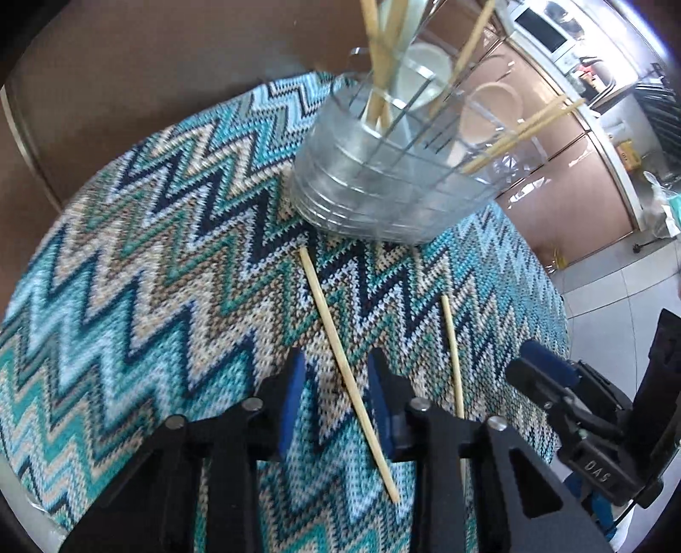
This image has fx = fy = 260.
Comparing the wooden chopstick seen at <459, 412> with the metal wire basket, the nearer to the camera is the metal wire basket.
